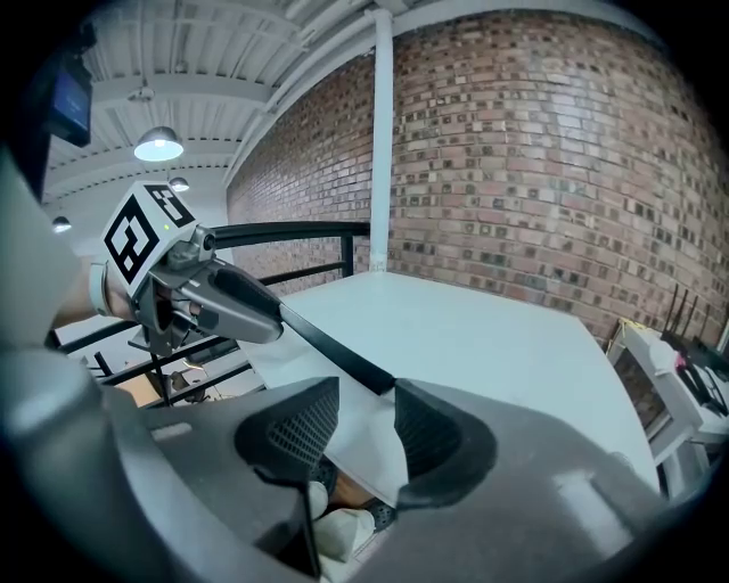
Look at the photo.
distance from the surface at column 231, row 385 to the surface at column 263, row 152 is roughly 2558 millimetres
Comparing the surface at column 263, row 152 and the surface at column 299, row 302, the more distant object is the surface at column 263, row 152.
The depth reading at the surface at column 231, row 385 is 1052 millimetres.
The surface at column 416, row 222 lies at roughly 832 millimetres from the camera.
